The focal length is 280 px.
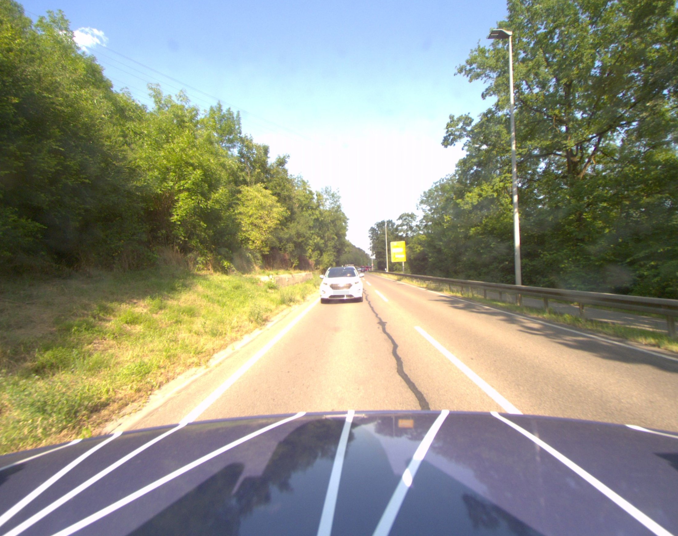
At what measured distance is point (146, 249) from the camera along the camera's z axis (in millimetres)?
12464

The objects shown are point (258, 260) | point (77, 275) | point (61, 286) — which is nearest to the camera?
point (61, 286)

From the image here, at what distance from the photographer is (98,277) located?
8515mm

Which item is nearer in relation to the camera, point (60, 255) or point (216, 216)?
point (60, 255)

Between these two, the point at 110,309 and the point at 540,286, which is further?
the point at 540,286

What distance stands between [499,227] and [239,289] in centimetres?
1516

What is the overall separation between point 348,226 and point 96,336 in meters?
59.9

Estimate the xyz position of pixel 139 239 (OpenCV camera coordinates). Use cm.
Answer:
(-802, -113, 1168)

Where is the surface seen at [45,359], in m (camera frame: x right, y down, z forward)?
(-4.38, 1.37, 4.38)

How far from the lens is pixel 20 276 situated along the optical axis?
6.80m

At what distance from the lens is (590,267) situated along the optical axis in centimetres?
1037

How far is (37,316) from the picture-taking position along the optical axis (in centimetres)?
539

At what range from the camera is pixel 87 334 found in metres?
5.56

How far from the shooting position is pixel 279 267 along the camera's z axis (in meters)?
25.5

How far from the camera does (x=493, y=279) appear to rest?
58.3 ft

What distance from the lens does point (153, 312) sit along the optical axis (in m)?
7.47

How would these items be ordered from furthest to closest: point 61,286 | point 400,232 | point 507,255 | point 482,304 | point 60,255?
point 400,232 → point 507,255 → point 482,304 → point 60,255 → point 61,286

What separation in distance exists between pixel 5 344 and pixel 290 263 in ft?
84.5

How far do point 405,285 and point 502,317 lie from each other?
603 inches

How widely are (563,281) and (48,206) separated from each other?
16.9 m

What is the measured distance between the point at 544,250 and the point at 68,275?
62.5 feet

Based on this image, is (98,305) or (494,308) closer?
(98,305)

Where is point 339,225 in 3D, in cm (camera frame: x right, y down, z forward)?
(31, -826, 5493)
